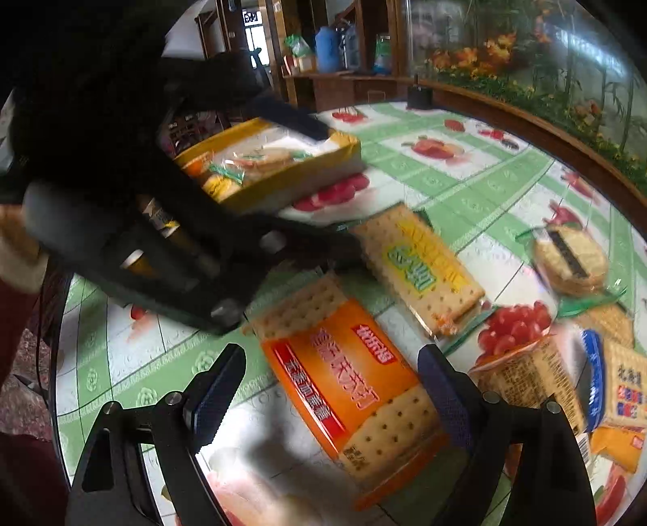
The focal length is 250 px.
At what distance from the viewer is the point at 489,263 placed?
0.161 metres

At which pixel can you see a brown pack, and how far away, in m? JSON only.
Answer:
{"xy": [529, 377], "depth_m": 0.090}

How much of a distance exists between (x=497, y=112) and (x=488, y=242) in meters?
1.069

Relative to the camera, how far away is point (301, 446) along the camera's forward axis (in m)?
0.104

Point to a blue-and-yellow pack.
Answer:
(618, 389)

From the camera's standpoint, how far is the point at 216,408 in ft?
0.252

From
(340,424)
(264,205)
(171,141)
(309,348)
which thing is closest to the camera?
(340,424)

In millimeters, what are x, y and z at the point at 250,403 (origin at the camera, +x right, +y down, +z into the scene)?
(-44, 69, 120)

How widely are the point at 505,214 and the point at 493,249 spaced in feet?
0.207

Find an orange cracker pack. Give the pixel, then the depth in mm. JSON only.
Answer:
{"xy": [352, 389], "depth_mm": 102}

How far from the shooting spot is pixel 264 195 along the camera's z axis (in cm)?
20.1

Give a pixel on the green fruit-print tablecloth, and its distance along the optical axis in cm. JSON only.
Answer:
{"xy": [465, 185], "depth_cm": 22.8}

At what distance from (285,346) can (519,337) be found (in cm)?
14.4

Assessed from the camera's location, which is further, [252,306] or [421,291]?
[252,306]

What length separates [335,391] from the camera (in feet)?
0.333

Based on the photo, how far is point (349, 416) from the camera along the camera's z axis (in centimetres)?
9.4

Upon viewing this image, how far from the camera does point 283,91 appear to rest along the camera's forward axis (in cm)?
168.6

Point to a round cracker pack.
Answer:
(569, 258)

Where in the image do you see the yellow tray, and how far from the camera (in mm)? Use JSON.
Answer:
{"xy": [282, 191], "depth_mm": 209}

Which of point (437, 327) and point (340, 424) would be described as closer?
point (340, 424)

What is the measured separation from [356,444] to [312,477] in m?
0.035

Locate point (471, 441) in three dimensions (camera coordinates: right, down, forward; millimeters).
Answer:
(42, 49, 54)

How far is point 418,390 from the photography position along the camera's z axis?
98mm
